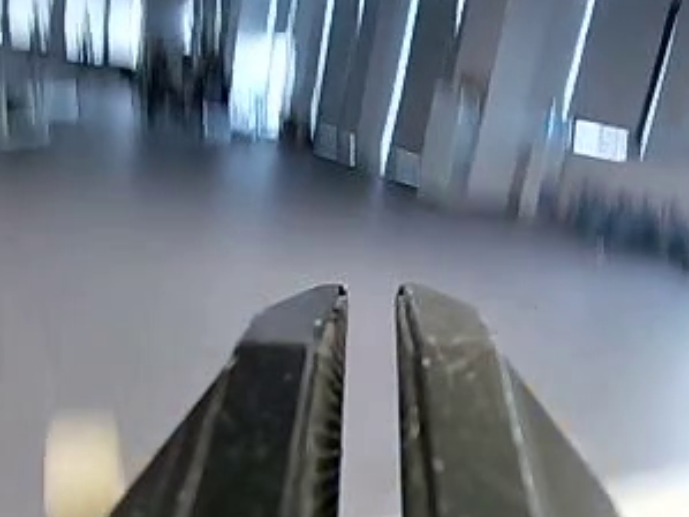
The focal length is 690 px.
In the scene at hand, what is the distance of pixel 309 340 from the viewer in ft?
0.238

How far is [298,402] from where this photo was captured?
0.065 meters

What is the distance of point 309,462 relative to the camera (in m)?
0.061

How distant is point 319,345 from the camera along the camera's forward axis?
0.072 meters
